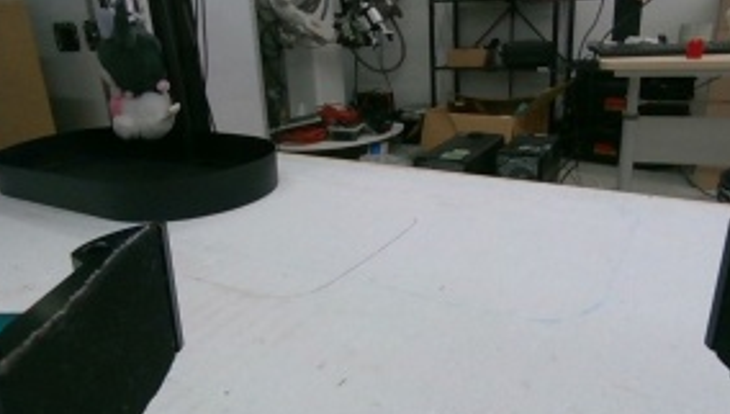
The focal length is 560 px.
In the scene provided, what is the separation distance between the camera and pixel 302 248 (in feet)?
1.131

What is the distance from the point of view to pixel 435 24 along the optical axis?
10.903 ft

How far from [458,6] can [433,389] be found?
332.0 centimetres

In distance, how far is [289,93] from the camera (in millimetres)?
3223

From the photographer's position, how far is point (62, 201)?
0.448 metres

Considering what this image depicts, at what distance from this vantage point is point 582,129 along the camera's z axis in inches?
106.14

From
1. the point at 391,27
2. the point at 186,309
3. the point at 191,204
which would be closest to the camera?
the point at 186,309

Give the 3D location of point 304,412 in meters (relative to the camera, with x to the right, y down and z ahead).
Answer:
(-0.022, 0.074, 0.200)

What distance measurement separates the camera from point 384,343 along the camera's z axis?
0.240 m

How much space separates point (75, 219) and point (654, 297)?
15.51 inches

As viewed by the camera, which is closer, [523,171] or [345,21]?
[523,171]

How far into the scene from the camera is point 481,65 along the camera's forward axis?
301.0cm

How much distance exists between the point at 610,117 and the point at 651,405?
2.683 meters

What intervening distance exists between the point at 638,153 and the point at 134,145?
1.546 metres

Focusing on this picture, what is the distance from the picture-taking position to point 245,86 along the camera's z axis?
8.315ft

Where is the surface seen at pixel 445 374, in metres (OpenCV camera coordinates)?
(0.032, 0.065, 0.216)
